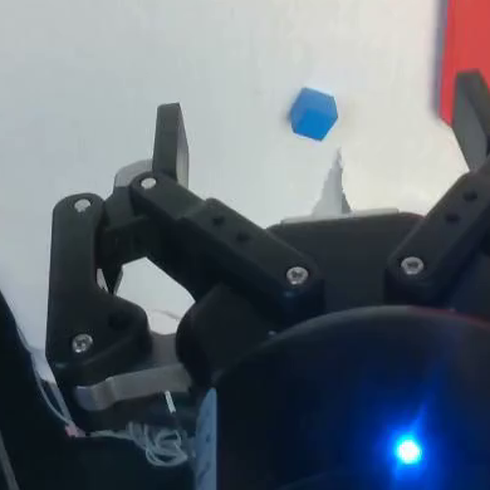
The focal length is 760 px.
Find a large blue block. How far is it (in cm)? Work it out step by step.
Position in the image: (313, 113)
Opposite edges: (307, 135), (320, 93)
Apparent span = √((320 − 307)² + (135 − 93)²) = 44 px
True span ≈ 3.7 cm
Distance = focal length × true span ÷ apparent span = 760 × 3.7 ÷ 44 = 63.9 cm
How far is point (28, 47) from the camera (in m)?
0.625
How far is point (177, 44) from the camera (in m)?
0.619
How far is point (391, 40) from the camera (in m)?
0.613
